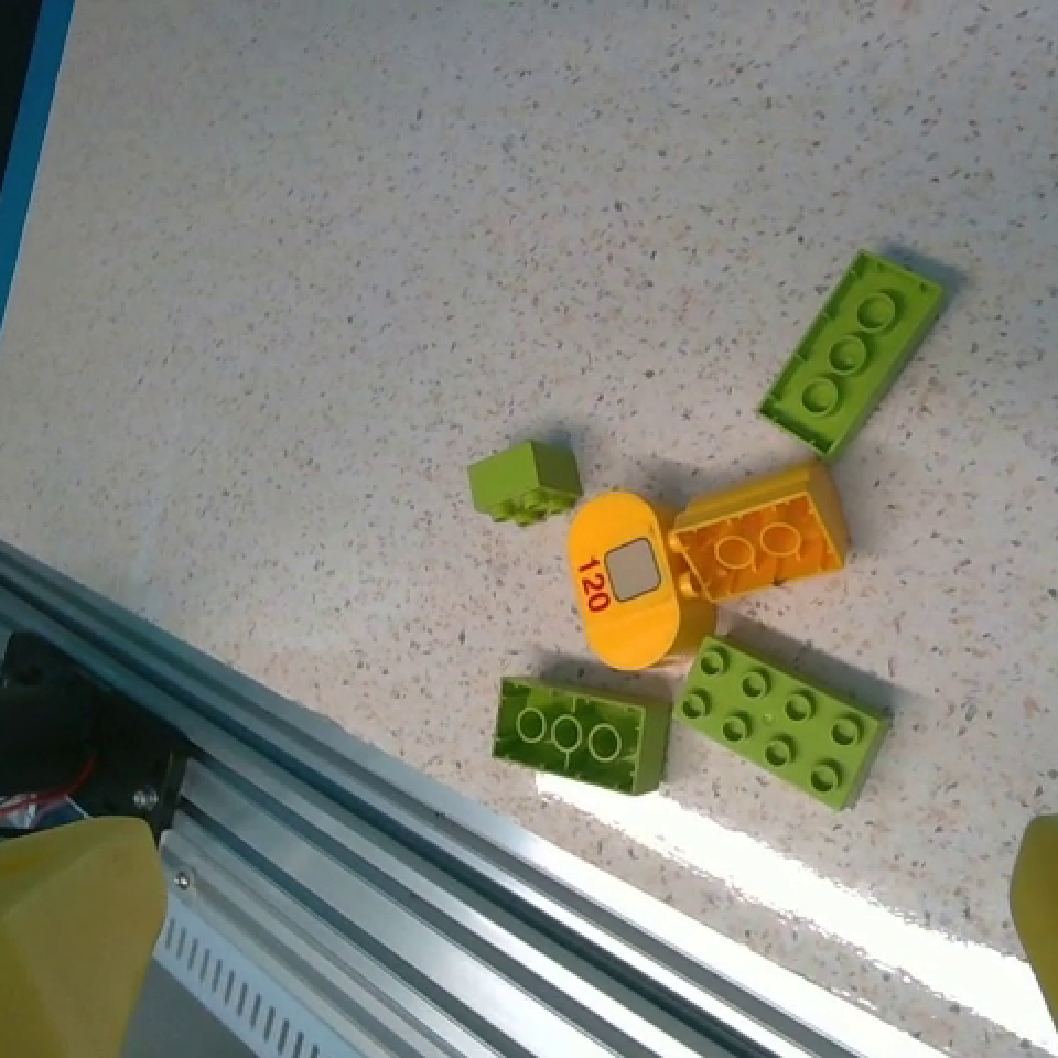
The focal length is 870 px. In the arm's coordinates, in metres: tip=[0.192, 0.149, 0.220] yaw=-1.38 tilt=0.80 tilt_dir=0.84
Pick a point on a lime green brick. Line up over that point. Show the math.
Lime green brick: pixel (585, 737)
Going straight down, the gripper lands at: (938, 730)
Error right in the picture: about -0.118 m
Error up in the picture: about -0.004 m
Picture right, in the arm's axes = (cos(yaw), sin(yaw)) = (cos(-1.38), sin(-1.38)) = (0.190, -0.982)
Picture up, in the arm's axes = (-sin(yaw), cos(yaw)) = (0.982, 0.190)
Move = error right * picture right + error up * picture up = -0.118 * (0.190, -0.982) + (-0.004) * (0.982, 0.190) = (-0.026, 0.115) m
New position = tip + move = (0.192, 0.149) + (-0.026, 0.115) = (0.166, 0.264) m
Length of the move = sqrt((-0.026)^2 + 0.115^2) = 0.118 m
Already lined up (within 0.02 m)? 0.118 >= 0.02, so no
